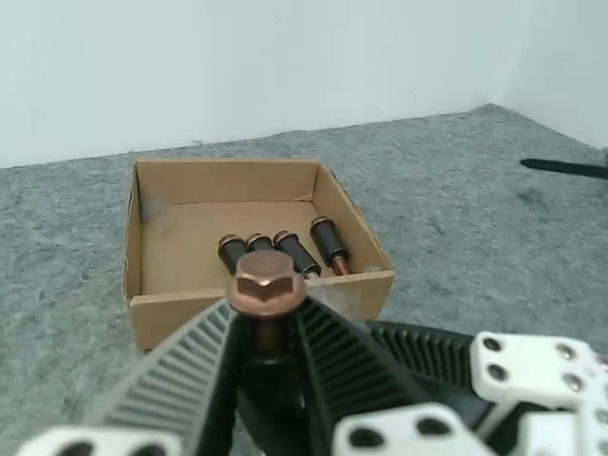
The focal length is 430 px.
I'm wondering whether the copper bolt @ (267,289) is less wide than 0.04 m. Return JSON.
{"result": true}
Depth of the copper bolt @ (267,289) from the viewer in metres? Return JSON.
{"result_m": 0.105}
